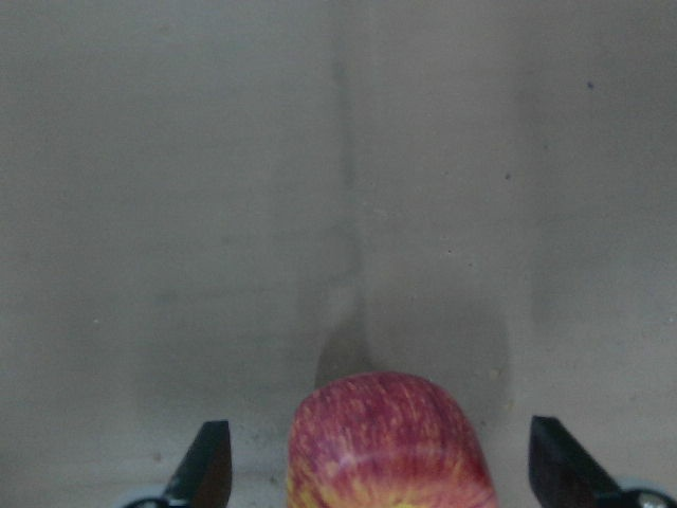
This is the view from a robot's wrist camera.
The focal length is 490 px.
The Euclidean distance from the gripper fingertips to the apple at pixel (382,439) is 0.028m.
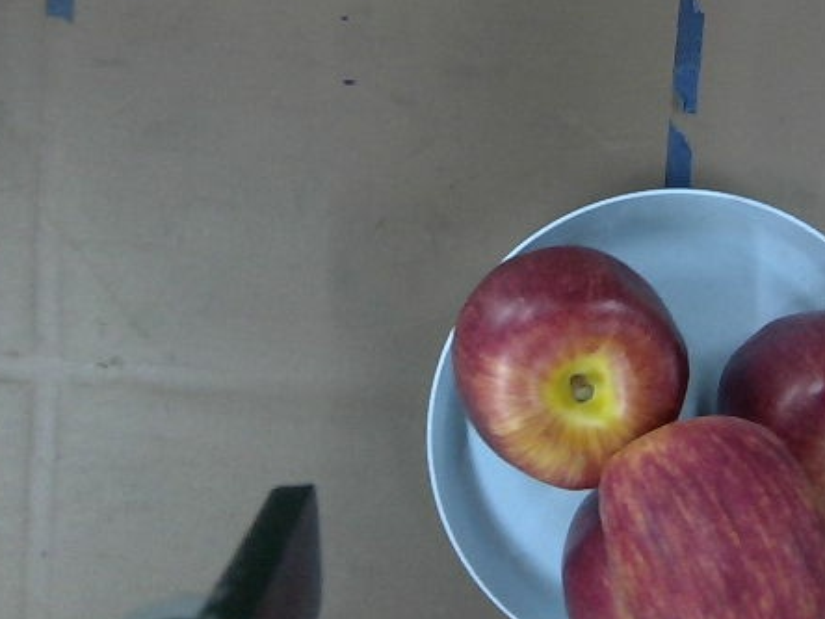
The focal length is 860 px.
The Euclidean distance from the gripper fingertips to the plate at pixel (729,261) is 0.183m.
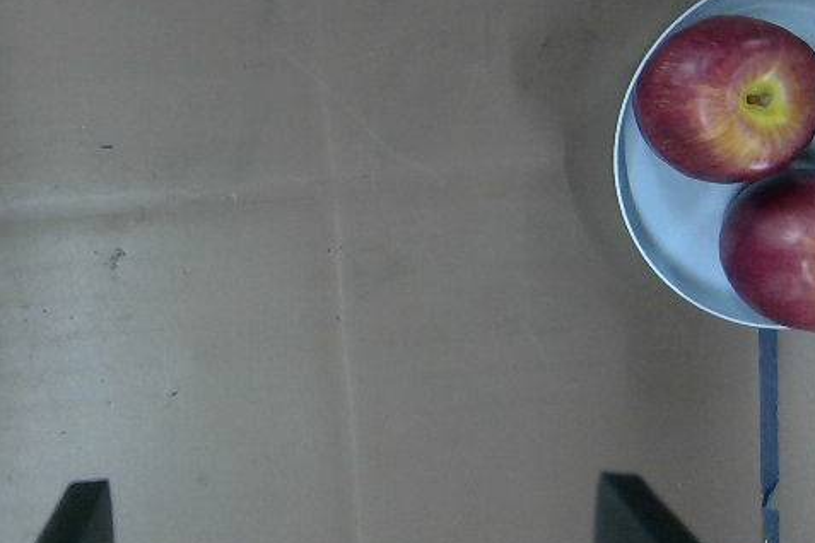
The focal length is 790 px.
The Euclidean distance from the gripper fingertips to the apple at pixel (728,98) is 0.284m.
